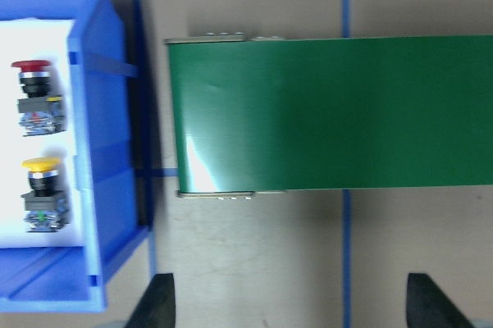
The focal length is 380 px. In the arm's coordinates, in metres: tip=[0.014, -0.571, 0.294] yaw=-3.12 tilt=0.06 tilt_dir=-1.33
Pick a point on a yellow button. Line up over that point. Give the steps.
Yellow button: at (38, 165)
Spot straight below the gripper: (281, 186)
Error right in the picture ≈ -0.256 m
Error up in the picture ≈ 0.026 m
Picture right, in the arm's axes = (cos(yaw), sin(yaw)) = (cos(-3.12), sin(-3.12)) = (-1.000, -0.022)
Picture up, in the arm's axes = (-sin(yaw), cos(yaw)) = (0.022, -1.000)
Move = error right × picture right + error up × picture up = -0.256 × (-1.000, -0.022) + 0.026 × (0.022, -1.000) = (0.257, -0.020) m
Target = tip + move = (0.014, -0.571) + (0.257, -0.020) = (0.271, -0.591) m
Length of the move = √(0.257² + (-0.020)²) = 0.258 m
Lined up to begin with (within 0.02 m)? 0.258 ≥ 0.02, so no
